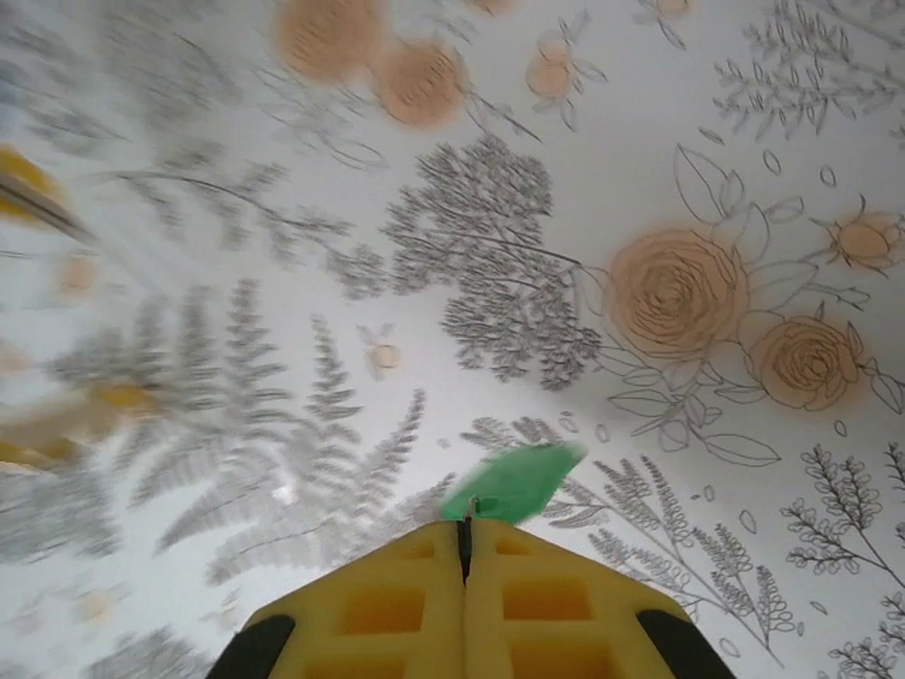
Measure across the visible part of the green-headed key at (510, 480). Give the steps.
Actual size ≈ 2.1 cm
Edge pixels: (498, 455), (529, 518)
Size in the image = √((529 - 498)² + (518 - 455)²) = 70 px
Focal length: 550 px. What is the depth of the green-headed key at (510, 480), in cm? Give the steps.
Depth = focal length × actual size / size in the image = 550 × 2.1 / 70 = 16.5 cm
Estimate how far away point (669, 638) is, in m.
0.06
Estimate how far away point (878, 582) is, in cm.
15.2
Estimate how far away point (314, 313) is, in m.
0.19
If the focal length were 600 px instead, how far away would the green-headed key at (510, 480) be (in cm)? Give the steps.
Depth = focal length × actual size / size in the image = 600 × 2.1 / 70 = 18.0 cm
